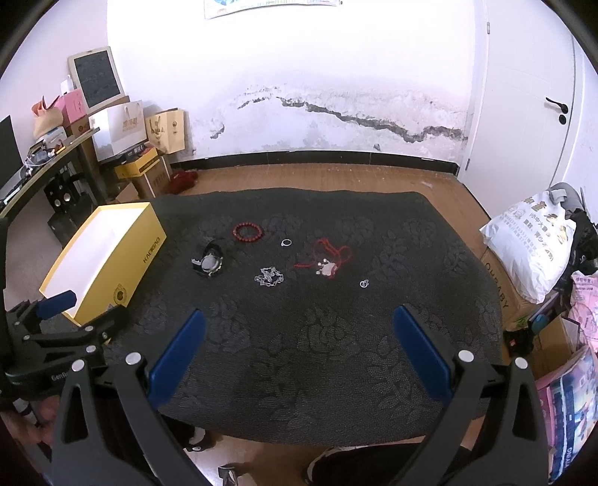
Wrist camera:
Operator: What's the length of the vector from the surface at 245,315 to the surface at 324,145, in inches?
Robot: Approx. 60.6 in
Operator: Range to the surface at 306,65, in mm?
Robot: Approx. 1181 mm
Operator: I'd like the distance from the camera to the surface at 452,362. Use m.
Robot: Approx. 0.062 m
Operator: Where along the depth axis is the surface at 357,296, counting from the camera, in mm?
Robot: Approx. 377 mm
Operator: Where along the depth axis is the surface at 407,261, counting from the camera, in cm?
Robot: Approx. 42.3 cm
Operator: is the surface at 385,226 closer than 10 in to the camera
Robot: No
